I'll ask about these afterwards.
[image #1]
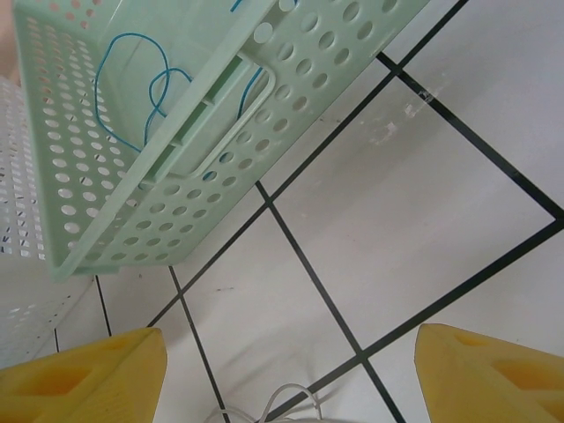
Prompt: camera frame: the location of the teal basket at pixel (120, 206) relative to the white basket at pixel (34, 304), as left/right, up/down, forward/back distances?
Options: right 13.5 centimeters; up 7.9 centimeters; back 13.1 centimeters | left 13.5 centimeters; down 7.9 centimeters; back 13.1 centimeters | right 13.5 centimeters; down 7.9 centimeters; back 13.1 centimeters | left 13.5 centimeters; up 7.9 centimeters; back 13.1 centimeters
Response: right 13.5 centimeters; up 7.9 centimeters; back 13.1 centimeters

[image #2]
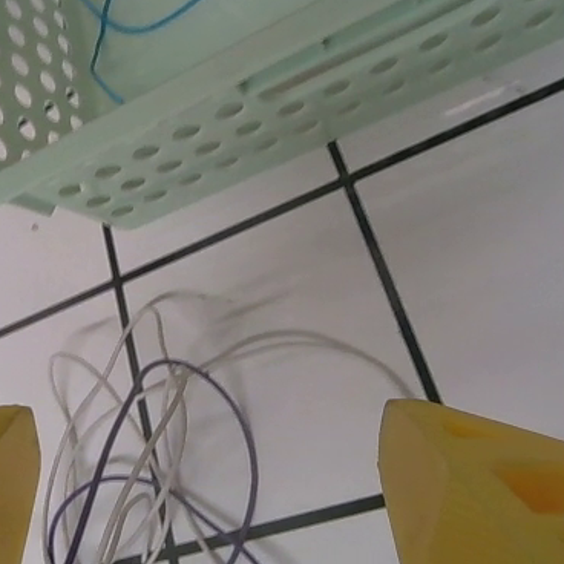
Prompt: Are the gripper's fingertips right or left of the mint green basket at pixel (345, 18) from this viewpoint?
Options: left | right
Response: left

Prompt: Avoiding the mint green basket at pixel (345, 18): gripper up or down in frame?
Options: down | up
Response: down

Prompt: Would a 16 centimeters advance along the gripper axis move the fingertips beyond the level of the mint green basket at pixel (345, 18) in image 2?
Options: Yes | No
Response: Yes

